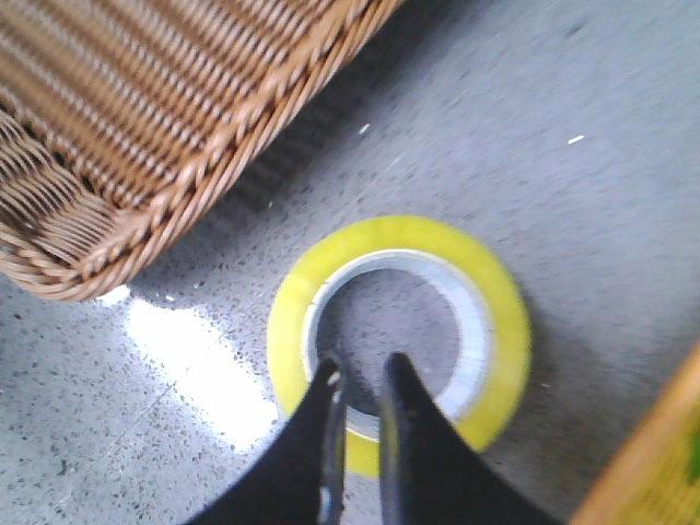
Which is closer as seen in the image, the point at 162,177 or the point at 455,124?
the point at 162,177

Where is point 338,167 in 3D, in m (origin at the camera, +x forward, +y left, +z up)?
(0.275, 0.008, 0.043)

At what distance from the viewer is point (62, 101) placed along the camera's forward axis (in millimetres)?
262

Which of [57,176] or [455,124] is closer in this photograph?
[57,176]

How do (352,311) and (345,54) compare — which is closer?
(345,54)

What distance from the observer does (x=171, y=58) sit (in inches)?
10.48

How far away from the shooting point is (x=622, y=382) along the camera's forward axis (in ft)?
0.857

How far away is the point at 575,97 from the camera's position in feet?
0.920

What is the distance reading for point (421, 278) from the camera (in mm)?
267

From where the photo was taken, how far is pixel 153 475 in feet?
0.843

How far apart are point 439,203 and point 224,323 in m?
0.123

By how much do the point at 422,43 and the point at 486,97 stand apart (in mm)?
44

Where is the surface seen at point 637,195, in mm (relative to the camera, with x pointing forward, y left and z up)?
(274, -144, 28)

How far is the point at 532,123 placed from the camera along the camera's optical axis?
279 mm

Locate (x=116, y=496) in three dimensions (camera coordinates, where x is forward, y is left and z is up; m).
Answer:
(0.256, 0.113, -0.116)

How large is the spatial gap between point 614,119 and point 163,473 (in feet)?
0.936

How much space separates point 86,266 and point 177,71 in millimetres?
113

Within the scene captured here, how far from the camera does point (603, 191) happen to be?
275mm

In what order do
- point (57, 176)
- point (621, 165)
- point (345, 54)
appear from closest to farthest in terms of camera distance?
point (345, 54)
point (57, 176)
point (621, 165)

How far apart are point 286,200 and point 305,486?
0.697ft

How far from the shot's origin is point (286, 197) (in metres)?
0.273

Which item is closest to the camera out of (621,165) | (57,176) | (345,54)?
(345,54)

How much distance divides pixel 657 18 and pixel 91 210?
0.302m
